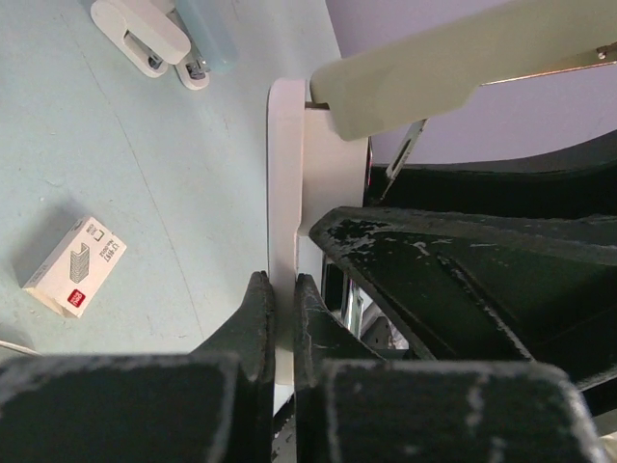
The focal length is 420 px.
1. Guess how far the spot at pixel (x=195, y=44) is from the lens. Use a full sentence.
Measured from the camera, the spot at pixel (x=195, y=44) is 333 mm away.
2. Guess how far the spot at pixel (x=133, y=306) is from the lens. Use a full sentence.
Measured from the camera, the spot at pixel (x=133, y=306) is 279 mm away.
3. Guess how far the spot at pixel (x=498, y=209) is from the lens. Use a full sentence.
Measured from the camera, the spot at pixel (x=498, y=209) is 143 mm away.
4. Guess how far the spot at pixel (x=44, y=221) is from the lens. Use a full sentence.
Measured from the camera, the spot at pixel (x=44, y=221) is 240 mm away.
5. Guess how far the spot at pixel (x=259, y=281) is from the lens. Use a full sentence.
Measured from the camera, the spot at pixel (x=259, y=281) is 131 mm away.
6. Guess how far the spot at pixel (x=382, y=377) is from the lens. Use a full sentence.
Measured from the camera, the spot at pixel (x=382, y=377) is 34 mm away.
